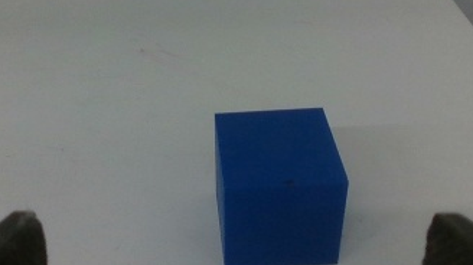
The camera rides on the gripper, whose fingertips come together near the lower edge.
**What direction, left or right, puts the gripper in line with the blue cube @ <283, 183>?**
The answer is right.

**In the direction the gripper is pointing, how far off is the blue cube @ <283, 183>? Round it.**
13 cm.

